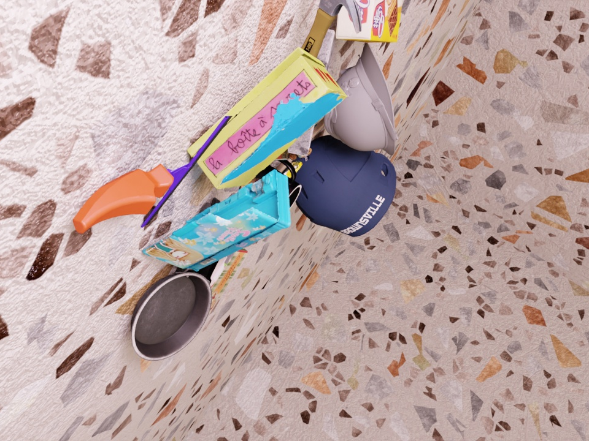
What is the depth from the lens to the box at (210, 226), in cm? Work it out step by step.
Edge pixels: (149, 256), (287, 177)
Real size across the view ~ 24.9 cm
Apparent size = sqrt((287 - 149)**2 + (256 - 177)**2) = 159 px
Focal length ~ 560 px
Distance = focal length * real size / apparent size = 560 * 24.9 / 159 = 87.7 cm
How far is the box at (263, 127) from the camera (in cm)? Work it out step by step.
Edge pixels: (206, 175), (325, 67)
Real size across the view ~ 23.8 cm
Apparent size = sqrt((325 - 206)**2 + (175 - 67)**2) = 161 px
Distance = focal length * real size / apparent size = 560 * 23.8 / 161 = 82.8 cm
